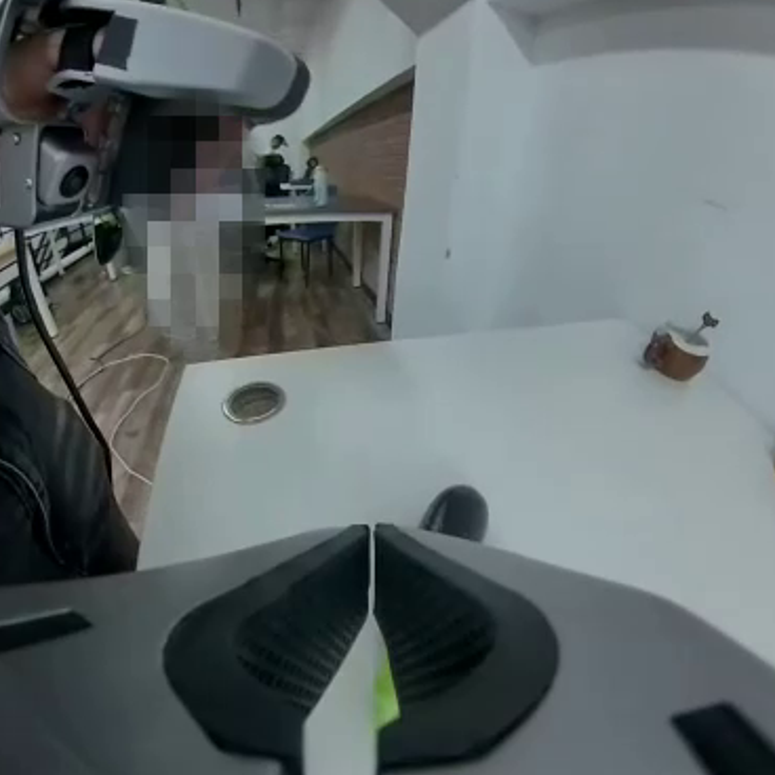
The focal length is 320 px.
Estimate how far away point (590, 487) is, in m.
0.259
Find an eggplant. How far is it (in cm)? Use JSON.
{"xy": [453, 514], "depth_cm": 20.1}
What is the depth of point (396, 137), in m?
1.803
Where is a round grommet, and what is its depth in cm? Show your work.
Location: (251, 401)
Edges: (224, 413), (284, 393)
Apparent size = √((284 - 224)² + (413 - 393)²) = 63 px
Actual size ≈ 6.9 cm
Depth = focal length × actual size / apparent size = 320 × 6.9 / 63 = 35.0 cm
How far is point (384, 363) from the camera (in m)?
0.410
